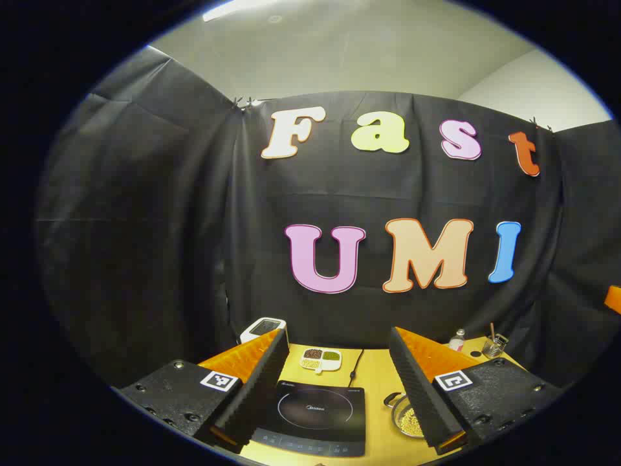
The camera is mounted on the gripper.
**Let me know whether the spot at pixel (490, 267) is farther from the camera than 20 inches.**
yes

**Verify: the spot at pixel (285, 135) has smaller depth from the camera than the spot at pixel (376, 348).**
no

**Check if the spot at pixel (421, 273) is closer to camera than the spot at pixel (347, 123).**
yes

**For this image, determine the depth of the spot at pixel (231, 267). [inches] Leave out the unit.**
33.7

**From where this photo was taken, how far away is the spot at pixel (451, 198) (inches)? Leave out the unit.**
28.1

